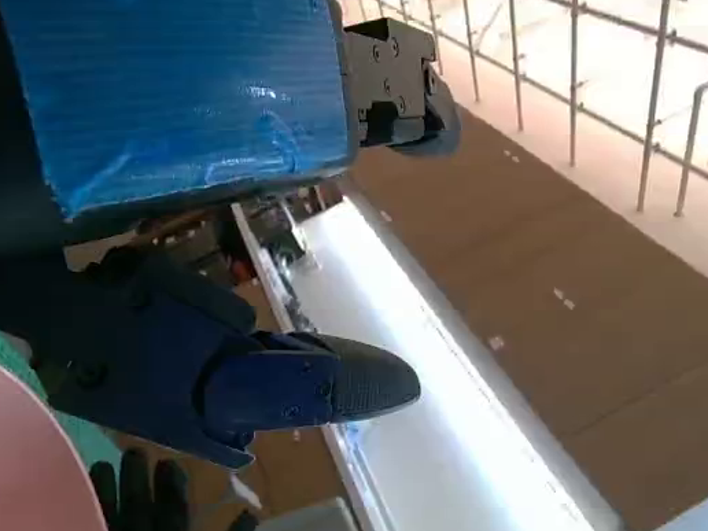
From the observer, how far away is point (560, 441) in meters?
1.946

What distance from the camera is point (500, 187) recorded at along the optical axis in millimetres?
3046

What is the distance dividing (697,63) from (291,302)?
224.8cm

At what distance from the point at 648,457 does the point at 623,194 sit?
1633 mm

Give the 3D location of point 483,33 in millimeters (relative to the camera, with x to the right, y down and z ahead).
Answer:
(907, -1621, 3741)

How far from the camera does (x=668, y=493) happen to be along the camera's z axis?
173.8 centimetres

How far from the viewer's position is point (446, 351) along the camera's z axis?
94.80 inches

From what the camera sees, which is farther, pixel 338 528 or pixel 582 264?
pixel 582 264

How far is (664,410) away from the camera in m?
1.926

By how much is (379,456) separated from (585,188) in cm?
193.2

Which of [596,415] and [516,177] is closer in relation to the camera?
[596,415]

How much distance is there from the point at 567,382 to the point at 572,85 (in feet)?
6.344

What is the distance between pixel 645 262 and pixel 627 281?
0.148m

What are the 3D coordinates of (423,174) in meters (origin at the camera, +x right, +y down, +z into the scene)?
(0.420, -0.549, 3.266)

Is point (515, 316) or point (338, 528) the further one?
point (515, 316)

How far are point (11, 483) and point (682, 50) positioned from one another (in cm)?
303.1

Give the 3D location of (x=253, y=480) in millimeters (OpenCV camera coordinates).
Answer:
(-345, 738, 1837)

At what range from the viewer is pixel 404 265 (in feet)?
9.207

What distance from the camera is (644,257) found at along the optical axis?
2451 mm

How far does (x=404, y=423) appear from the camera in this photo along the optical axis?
7.197 ft

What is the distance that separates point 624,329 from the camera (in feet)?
7.227
